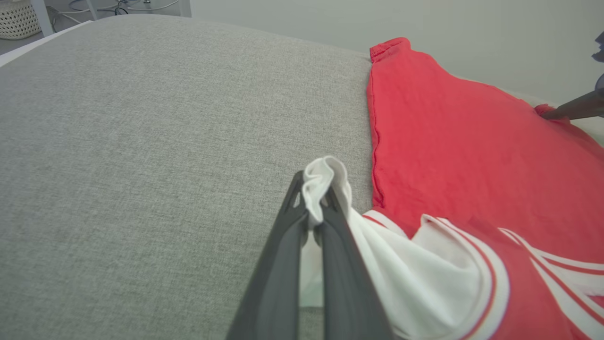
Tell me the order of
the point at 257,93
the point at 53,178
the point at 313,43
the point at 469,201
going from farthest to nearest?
the point at 313,43, the point at 257,93, the point at 469,201, the point at 53,178

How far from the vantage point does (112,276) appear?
0.113 metres

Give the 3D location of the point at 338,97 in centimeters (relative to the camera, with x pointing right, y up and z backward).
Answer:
(3.8, 6.7, -23.5)

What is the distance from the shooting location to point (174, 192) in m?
0.144

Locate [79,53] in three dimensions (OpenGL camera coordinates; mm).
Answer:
(-233, 115, -231)

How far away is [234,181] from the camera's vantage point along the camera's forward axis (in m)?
0.155

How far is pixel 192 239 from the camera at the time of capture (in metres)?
0.129

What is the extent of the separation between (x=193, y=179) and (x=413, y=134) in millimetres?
190

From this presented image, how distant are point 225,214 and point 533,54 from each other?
0.753 m

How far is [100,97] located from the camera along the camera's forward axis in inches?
7.34

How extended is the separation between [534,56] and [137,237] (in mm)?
804

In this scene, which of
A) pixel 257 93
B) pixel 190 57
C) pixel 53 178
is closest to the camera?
pixel 53 178

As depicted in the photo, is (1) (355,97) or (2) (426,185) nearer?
(2) (426,185)

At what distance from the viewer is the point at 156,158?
0.156 metres

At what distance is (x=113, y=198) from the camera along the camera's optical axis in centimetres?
13.6

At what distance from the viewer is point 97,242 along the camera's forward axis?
0.395ft

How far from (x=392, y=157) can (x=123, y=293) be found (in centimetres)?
19.2

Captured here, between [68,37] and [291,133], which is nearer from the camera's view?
[291,133]

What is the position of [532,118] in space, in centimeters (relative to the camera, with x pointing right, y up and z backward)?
(29.3, 5.5, -27.9)

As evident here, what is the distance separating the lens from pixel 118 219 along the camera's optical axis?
12.9cm

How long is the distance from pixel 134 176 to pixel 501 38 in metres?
0.719

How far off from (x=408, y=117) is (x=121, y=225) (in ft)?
0.803

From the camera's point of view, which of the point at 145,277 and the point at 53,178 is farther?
the point at 53,178
